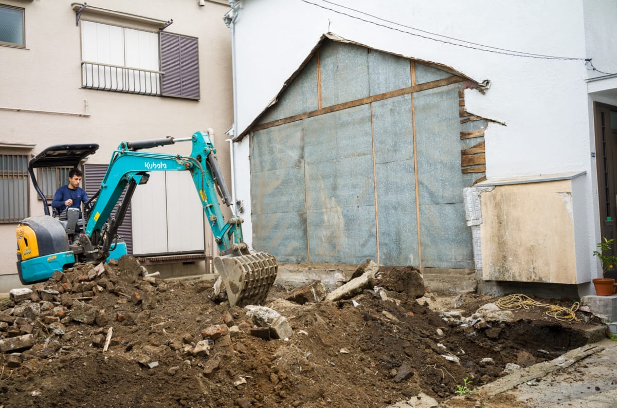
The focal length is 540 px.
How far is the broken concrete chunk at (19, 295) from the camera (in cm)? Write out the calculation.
Edge pixels: (9, 295), (32, 293)
Real size ~ 30.2 cm
Apparent size = sqrt((32 - 9)**2 + (295 - 293)**2) = 23 px
Depth = focal length * real size / apparent size = 540 * 30.2 / 23 = 709.0 cm
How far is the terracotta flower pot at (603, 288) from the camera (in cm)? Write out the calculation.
Edge pixels: (594, 287), (615, 287)
Real size ~ 29.3 cm
Apparent size = 615 - 594 = 21 px
Depth = focal length * real size / apparent size = 540 * 29.3 / 21 = 753.4 cm
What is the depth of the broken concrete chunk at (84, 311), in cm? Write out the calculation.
Edge pixels: (71, 308), (96, 318)
Real size ~ 31.5 cm
Apparent size = sqrt((96 - 71)**2 + (318 - 308)**2) = 27 px
Depth = focal length * real size / apparent size = 540 * 31.5 / 27 = 630.0 cm
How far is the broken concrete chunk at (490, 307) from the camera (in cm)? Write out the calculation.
Edge pixels: (477, 310), (500, 310)
Real size ~ 33.5 cm
Apparent size = 500 - 477 = 23 px
Depth = focal length * real size / apparent size = 540 * 33.5 / 23 = 786.5 cm
